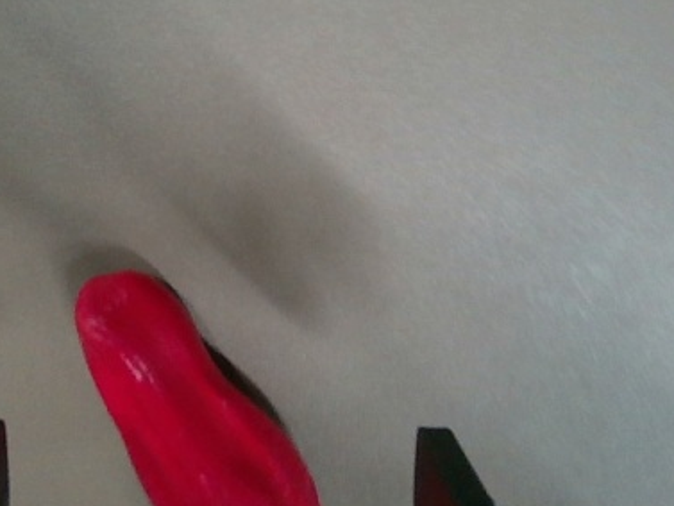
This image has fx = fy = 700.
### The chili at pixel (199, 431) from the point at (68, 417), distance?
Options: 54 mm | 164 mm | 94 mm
54 mm

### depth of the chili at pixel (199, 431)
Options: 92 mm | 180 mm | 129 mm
180 mm

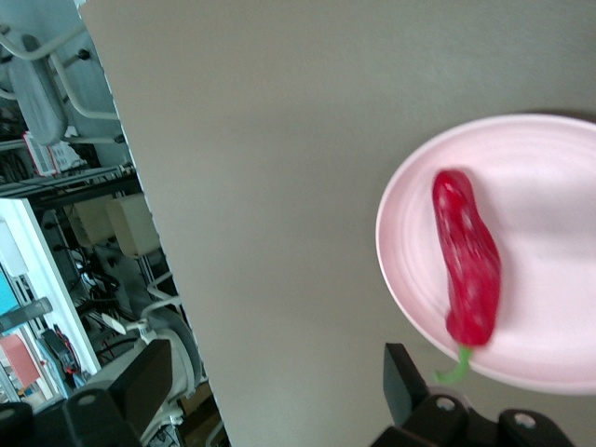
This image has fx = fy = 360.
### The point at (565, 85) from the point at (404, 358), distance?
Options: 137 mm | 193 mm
193 mm

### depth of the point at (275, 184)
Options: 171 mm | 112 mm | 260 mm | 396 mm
396 mm

